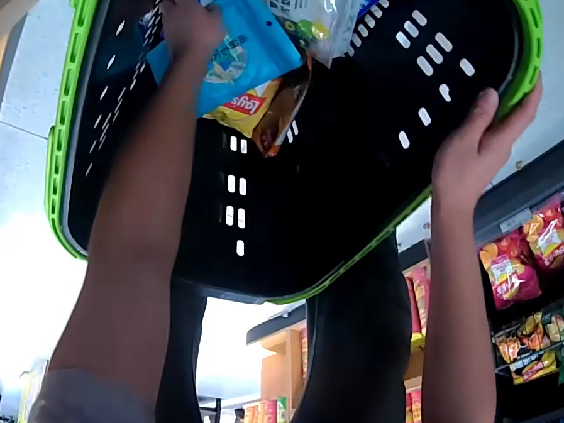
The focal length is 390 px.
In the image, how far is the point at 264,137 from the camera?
0.623 metres

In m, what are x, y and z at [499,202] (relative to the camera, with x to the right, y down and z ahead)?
(0.644, -0.043, 1.006)

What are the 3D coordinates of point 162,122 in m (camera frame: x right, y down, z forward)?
(-0.104, -0.081, 0.329)

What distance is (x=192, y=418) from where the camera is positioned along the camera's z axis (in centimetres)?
46.5

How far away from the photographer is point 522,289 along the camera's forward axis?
90.0cm

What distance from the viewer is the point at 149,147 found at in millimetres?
311

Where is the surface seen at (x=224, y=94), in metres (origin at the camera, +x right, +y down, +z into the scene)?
(-0.083, -0.184, 0.582)

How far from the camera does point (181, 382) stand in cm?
46.8

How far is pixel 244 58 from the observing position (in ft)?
1.772

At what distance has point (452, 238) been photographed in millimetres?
333

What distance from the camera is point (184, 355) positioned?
487 mm

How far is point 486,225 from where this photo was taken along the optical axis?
993 mm
